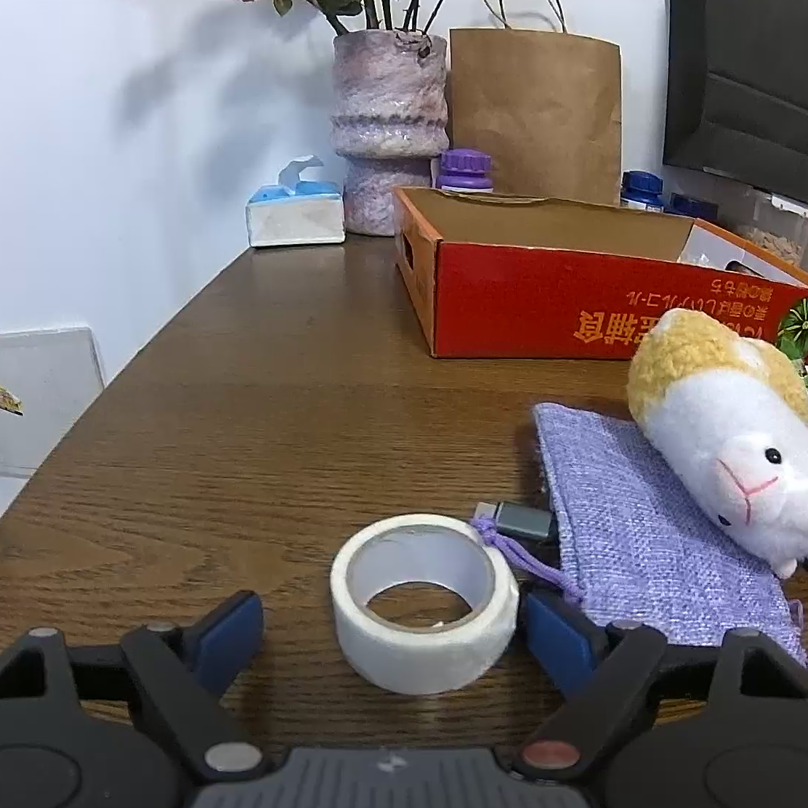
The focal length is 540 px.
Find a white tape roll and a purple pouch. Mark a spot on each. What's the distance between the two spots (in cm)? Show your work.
White tape roll: pixel (407, 549), depth ≈ 16.7 cm
Purple pouch: pixel (641, 549), depth ≈ 15.4 cm
Difference across the image ≈ 7.2 cm
Depth difference = 16.7 - 15.4 = 1.3 cm
Straight-line distance = √(difference across the image² + depth difference²) = √(7.2² + 1.3²) = 7.3 cm
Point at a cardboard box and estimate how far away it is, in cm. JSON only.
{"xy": [504, 277], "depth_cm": 28.2}
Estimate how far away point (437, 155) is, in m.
0.52
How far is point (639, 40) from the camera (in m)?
0.48
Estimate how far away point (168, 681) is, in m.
0.08
